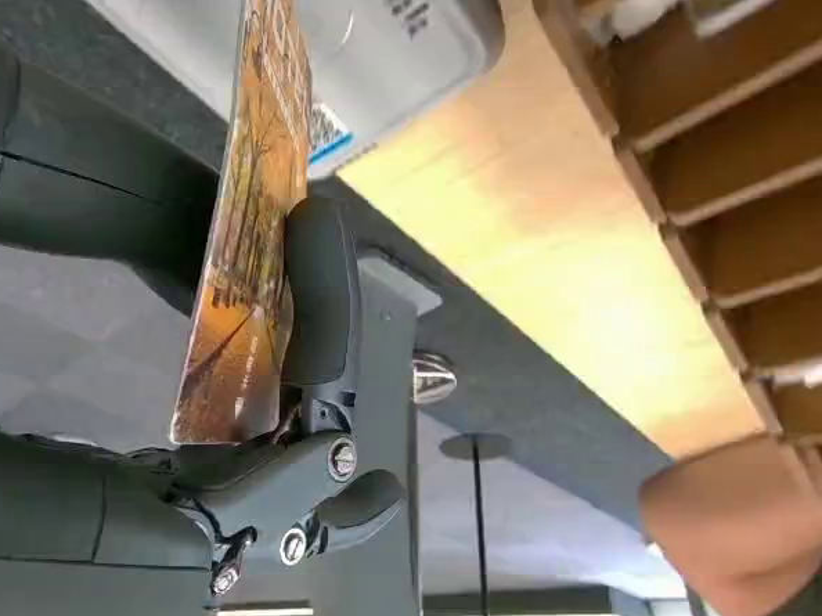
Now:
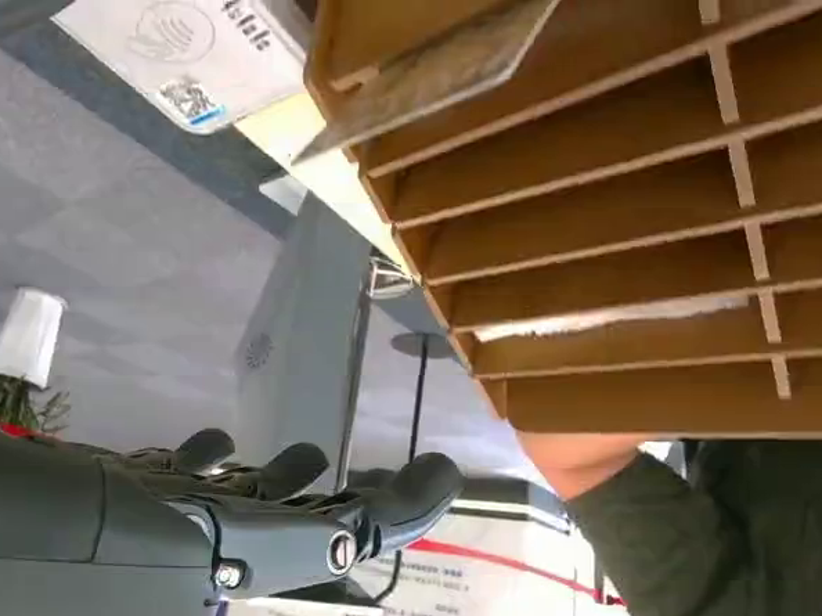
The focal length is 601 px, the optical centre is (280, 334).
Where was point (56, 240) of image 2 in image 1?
[85, 382]
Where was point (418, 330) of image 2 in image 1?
[466, 431]
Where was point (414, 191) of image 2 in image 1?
[691, 169]
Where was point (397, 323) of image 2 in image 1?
[446, 426]
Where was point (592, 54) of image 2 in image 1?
out of view
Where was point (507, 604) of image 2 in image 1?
out of view
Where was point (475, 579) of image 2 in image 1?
out of view
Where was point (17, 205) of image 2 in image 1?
[45, 352]
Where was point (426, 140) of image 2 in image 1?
[739, 72]
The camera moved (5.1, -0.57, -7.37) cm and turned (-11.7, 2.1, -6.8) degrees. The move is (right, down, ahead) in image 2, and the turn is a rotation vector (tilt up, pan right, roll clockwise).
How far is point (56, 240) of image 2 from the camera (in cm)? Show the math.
Same point in image 1: (85, 382)
Lens distortion: small
Corrected for the turn = (85, 382) rotated by (11.7, -2.1, 6.8) degrees = (61, 233)
Disparity in y = 233 − 240 = -7 px, too small to triangulate
Estimated depth ≈ 232.7 cm
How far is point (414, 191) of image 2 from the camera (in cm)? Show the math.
Same point in image 1: (691, 169)
Lens distortion: small
Corrected for the turn = (691, 169) rotated by (11.7, -2.1, 6.8) degrees = (712, 87)
Disparity in x = 712 − 414 = 298 px
Pixels from centre = 712 − 280 = 432 px
Depth = (focal length × move right − pixels from centre × move ahead) ÷ disparity = (601 × 5.1 − 432 × (-7.37)) ÷ 298 = (3065.1 − (-3183.84)) ÷ 298 = 6248.94 ÷ 298 = 21.0 cm
